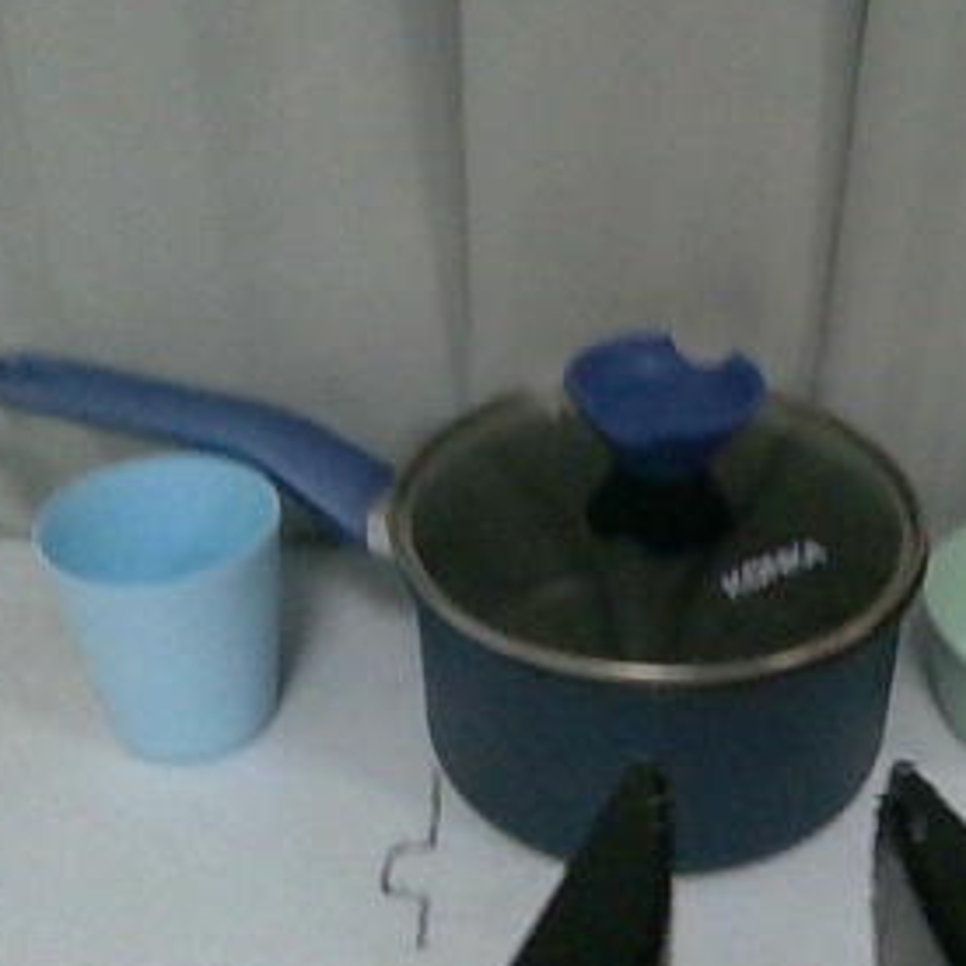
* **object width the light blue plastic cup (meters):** 0.065
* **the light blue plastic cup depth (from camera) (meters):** 0.473
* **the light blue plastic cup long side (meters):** 0.102
